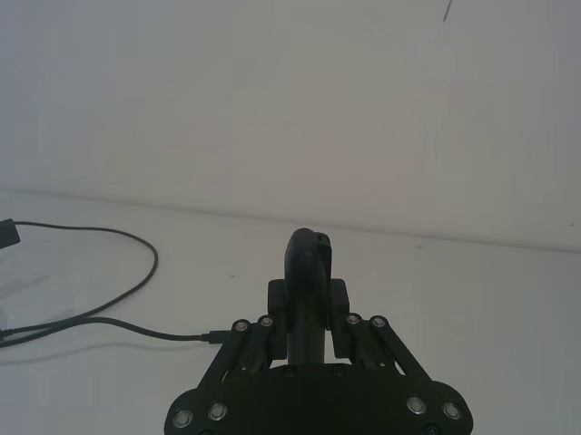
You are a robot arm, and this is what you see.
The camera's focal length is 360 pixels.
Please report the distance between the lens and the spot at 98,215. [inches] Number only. 23.3
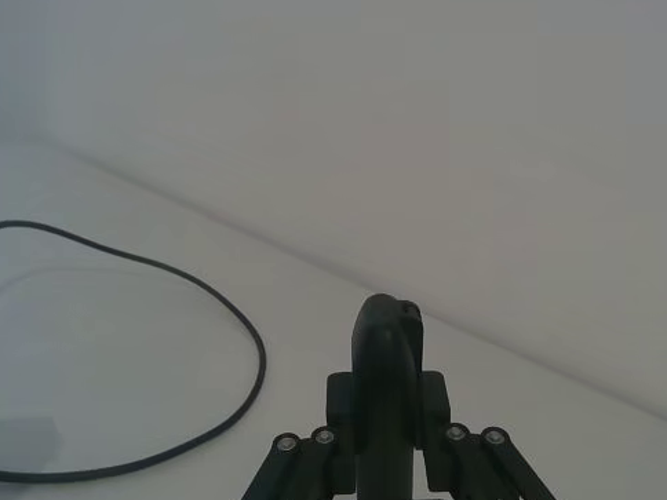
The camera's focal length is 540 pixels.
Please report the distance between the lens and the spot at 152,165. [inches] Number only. 24.7
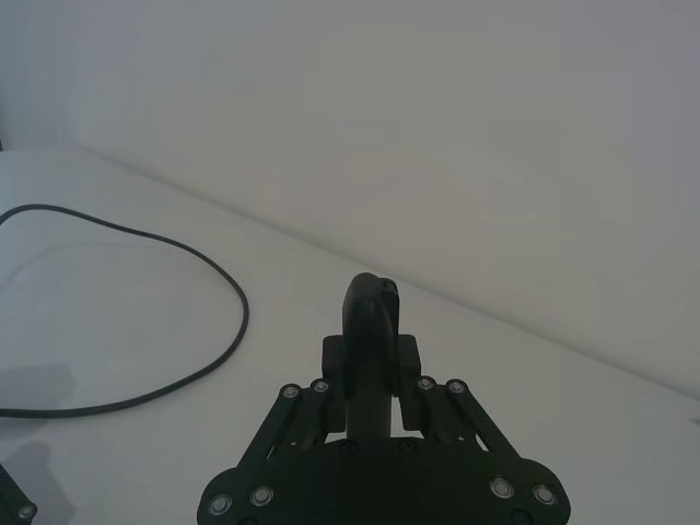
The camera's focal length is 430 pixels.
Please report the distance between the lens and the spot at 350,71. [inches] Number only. 15.8
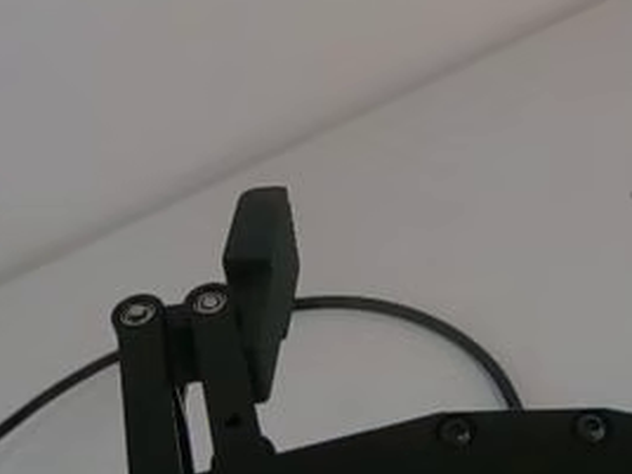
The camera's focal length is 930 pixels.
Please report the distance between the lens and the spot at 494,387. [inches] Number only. 13.7
